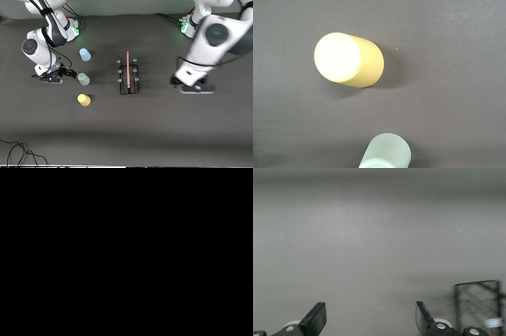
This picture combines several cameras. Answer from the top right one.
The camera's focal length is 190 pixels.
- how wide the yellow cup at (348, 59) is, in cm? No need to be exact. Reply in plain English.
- Looks like 6 cm.
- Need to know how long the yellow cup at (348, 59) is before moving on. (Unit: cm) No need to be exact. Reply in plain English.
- Around 10 cm, longest side.
